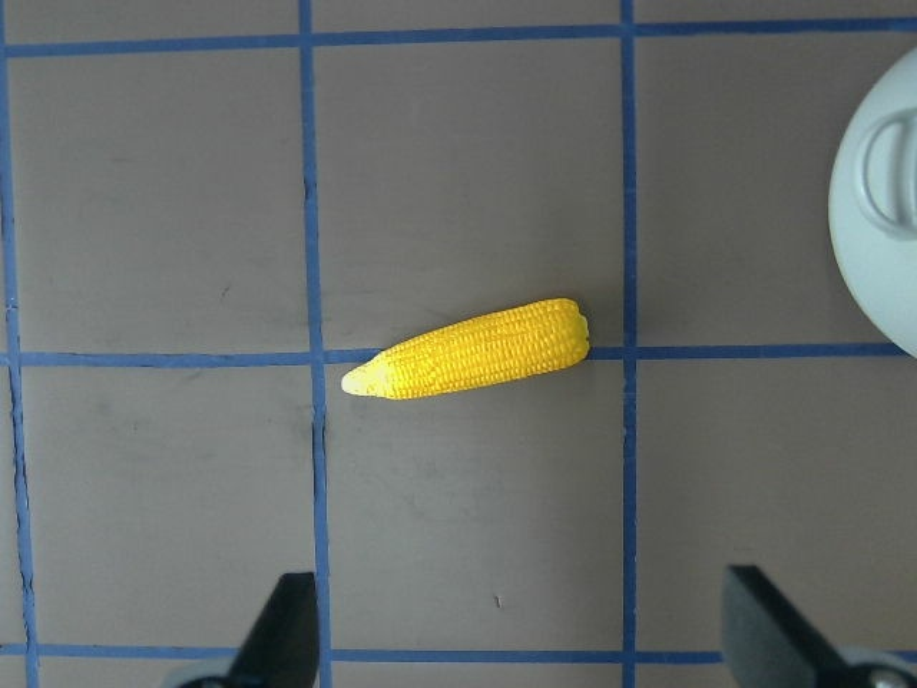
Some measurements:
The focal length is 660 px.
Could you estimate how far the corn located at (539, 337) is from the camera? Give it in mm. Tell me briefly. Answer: Seen from the camera, the corn located at (539, 337) lies at a depth of 461 millimeters.
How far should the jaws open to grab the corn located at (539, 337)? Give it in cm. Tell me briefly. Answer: The corn located at (539, 337) is roughly 4.6 centimeters across.
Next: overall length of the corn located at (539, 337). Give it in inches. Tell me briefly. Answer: Measured along its longest side, the corn located at (539, 337) is about 7.3 inches.
